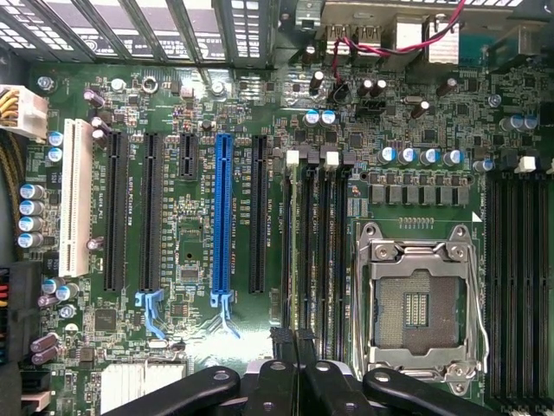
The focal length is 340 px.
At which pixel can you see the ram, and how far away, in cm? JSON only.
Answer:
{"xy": [290, 251], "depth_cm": 19.9}

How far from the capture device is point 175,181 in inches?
7.86

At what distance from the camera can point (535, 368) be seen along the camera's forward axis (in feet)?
0.67

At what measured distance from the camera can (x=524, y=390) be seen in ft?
0.67

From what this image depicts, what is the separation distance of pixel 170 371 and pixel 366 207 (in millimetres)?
147

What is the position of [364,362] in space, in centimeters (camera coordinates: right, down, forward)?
(5.2, 8.9, 19.9)

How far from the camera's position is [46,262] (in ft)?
0.63

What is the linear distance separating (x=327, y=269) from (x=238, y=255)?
0.174 feet

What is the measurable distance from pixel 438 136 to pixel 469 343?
0.414 ft

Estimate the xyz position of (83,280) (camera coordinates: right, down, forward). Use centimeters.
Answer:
(-11.1, 3.9, 19.5)

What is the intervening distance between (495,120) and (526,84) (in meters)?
0.03

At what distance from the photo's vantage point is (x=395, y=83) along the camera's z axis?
208 millimetres

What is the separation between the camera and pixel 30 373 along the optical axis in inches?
7.48

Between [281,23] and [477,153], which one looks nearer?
[281,23]

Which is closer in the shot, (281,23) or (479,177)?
(281,23)

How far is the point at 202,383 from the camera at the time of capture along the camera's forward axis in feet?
0.28

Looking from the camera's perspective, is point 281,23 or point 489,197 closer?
point 281,23

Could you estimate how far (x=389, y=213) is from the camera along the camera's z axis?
8.07 inches
